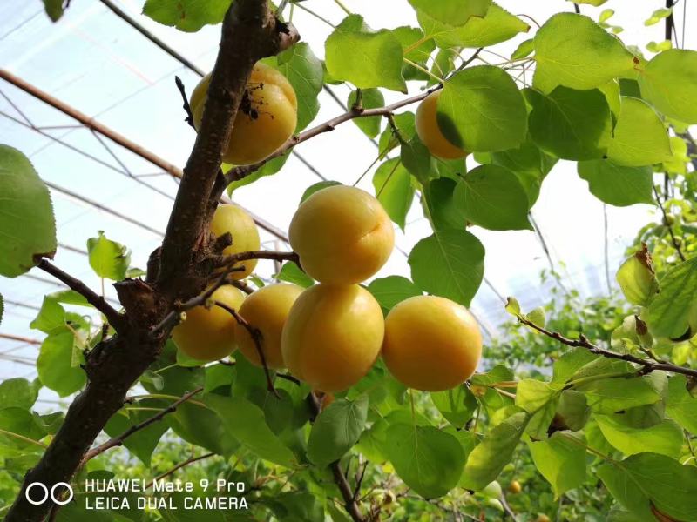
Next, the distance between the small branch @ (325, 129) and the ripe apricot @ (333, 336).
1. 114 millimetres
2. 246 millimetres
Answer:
1.
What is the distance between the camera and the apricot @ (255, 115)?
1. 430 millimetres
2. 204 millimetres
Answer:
1.
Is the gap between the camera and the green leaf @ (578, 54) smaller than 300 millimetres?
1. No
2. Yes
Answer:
1.
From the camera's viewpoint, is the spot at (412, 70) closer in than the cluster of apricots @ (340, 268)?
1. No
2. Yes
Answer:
1.
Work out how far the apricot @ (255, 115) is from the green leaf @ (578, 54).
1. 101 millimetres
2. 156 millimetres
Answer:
2.
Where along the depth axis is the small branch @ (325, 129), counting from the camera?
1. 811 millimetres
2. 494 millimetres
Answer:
2.
